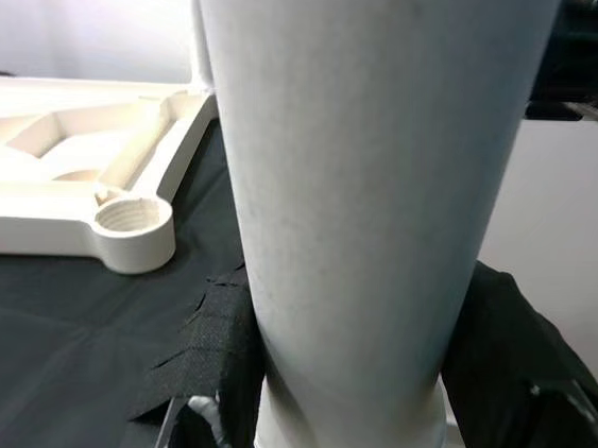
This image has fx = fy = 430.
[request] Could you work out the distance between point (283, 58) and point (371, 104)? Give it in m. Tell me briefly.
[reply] The real-world distance between point (283, 58) and point (371, 104) is approximately 0.011 m.
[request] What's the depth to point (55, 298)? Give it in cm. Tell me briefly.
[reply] Point (55, 298) appears at a camera distance of 29.7 cm.
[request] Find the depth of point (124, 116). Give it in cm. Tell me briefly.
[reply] The range from the camera to point (124, 116) is 53.9 cm.
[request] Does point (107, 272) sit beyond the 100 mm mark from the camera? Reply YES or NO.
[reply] YES.
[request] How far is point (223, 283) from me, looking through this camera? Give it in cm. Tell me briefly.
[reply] In camera coordinates, point (223, 283) has a depth of 8.2 cm.
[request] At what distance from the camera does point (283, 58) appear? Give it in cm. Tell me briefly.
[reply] Along the camera's viewing axis, point (283, 58) is 4.7 cm out.
